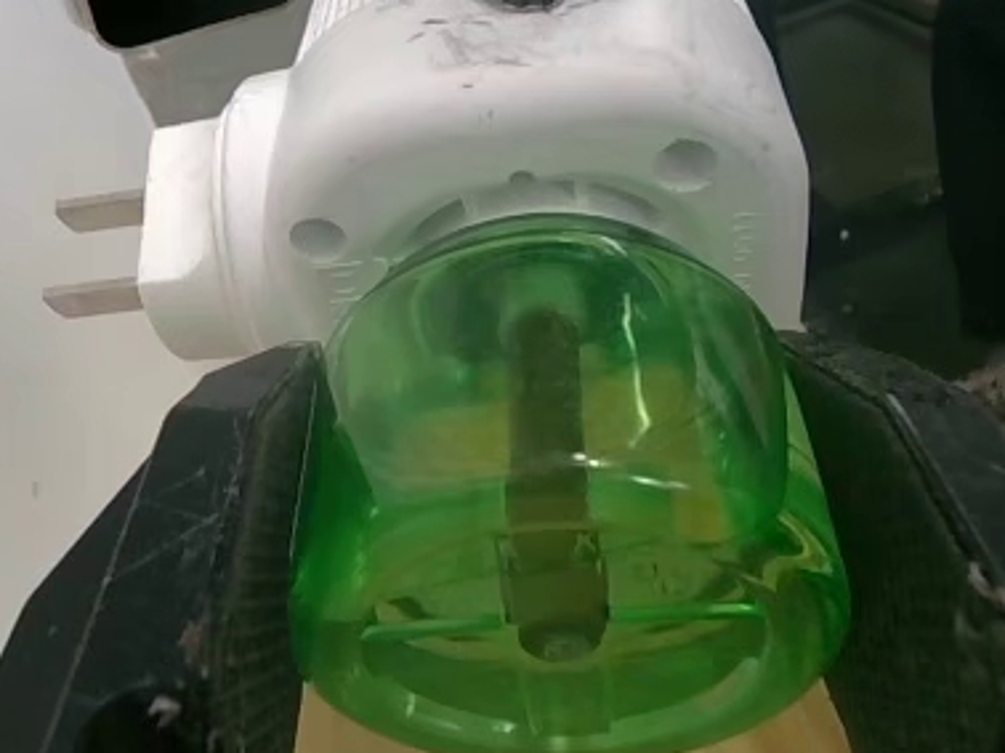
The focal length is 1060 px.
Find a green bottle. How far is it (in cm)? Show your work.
Pixel: (572, 565)
Endpoints: (304, 490), (820, 490)
Size in pixels = 820 - 304 = 516 px
Actual size: about 4.0 cm
Depth = focal length * actual size / size in pixels = 1060 * 4.0 / 516 = 8.2 cm
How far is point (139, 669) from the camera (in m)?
0.059
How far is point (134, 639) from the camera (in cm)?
6.0
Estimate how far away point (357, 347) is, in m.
0.087
